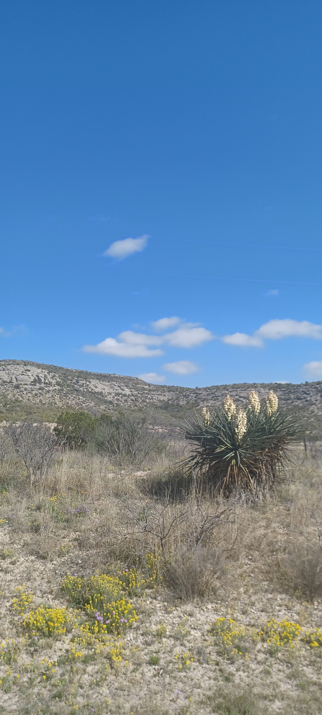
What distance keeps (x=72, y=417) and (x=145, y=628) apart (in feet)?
36.8

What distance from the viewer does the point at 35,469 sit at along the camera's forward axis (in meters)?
9.73

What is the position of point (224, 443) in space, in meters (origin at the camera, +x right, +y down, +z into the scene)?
(1.18, 1.58, 7.68)

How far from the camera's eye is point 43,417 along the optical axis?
23.5 metres

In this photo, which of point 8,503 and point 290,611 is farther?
point 8,503

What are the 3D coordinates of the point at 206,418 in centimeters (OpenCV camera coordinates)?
(94, 127, 858)

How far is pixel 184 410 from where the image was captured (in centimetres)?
3491

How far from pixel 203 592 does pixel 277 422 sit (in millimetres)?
3999

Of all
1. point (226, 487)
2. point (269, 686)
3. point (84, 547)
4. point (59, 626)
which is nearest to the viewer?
point (269, 686)

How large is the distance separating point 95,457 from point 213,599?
678 cm

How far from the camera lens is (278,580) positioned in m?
5.11

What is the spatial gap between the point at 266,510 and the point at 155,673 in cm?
406

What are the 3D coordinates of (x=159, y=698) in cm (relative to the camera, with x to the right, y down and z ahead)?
(-1, 273, 333)

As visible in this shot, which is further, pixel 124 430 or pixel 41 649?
pixel 124 430

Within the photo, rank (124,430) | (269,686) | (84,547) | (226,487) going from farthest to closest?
(124,430) > (226,487) > (84,547) > (269,686)

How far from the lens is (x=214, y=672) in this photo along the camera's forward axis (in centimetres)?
365

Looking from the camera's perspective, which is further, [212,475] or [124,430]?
[124,430]

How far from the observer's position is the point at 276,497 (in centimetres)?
782

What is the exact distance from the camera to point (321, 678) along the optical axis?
354 cm

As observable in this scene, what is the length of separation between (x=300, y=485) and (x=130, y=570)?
466 centimetres

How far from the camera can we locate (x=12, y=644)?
400 centimetres

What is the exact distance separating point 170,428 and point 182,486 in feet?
41.5

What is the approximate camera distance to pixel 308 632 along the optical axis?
13.7ft
